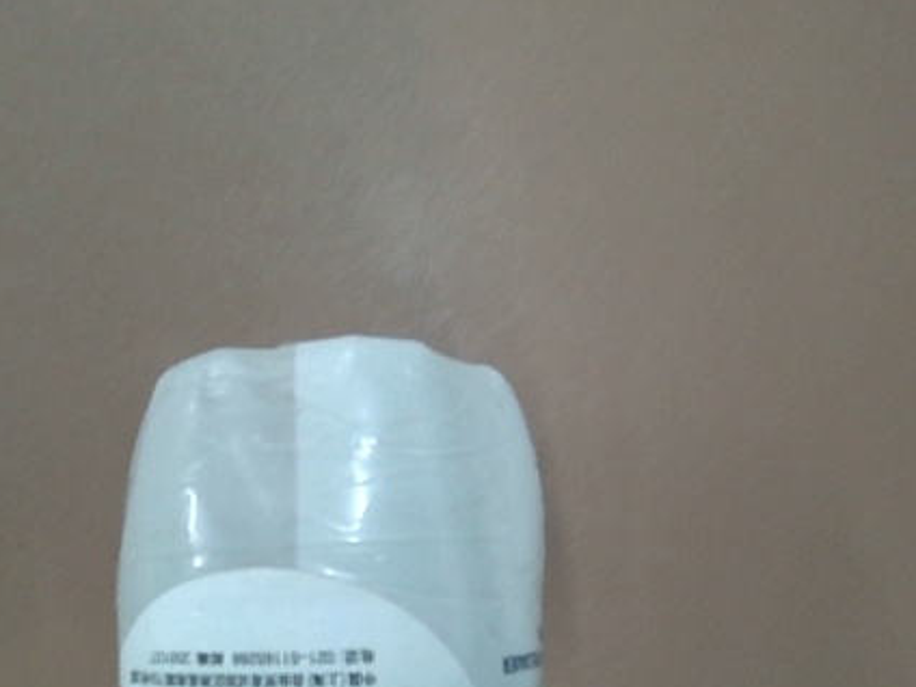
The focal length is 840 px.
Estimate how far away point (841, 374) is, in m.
0.204
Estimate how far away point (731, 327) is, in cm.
20.5
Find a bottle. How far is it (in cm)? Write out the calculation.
Position in the image: (333, 549)
Endpoints: (122, 651), (539, 647)
Size in the image = sqrt((539 - 122)**2 + (651 - 647)**2) = 417 px
Real size ~ 6.0 cm
Distance = focal length * real size / size in the image = 840 * 6.0 / 417 = 12.1 cm
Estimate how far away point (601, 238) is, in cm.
20.8
